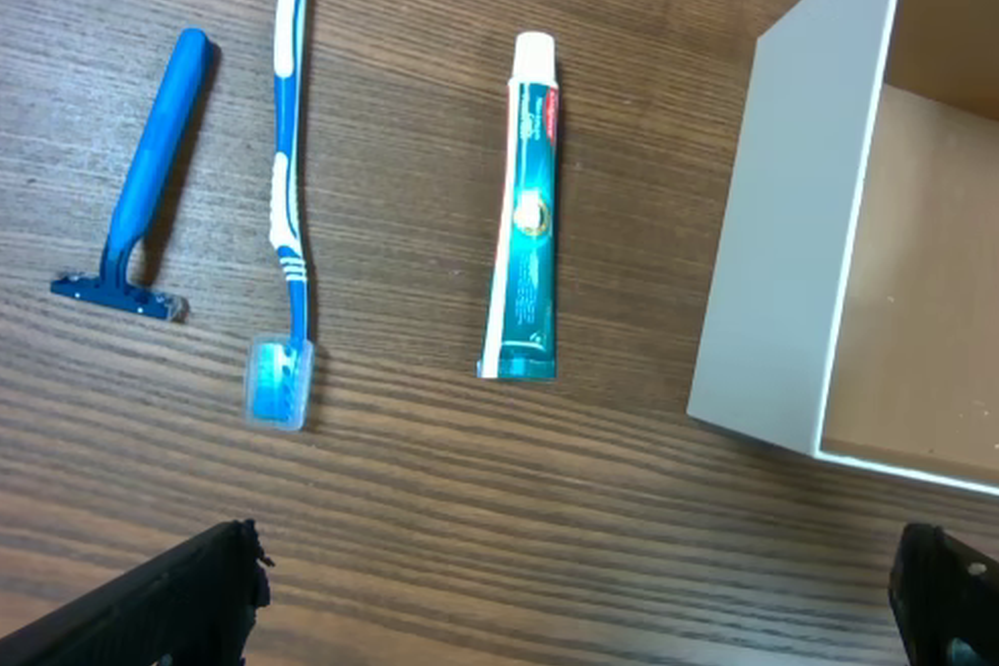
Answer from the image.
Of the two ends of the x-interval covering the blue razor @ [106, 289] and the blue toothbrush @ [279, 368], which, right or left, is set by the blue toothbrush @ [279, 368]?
right
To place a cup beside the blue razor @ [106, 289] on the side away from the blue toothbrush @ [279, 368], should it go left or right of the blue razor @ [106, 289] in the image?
left
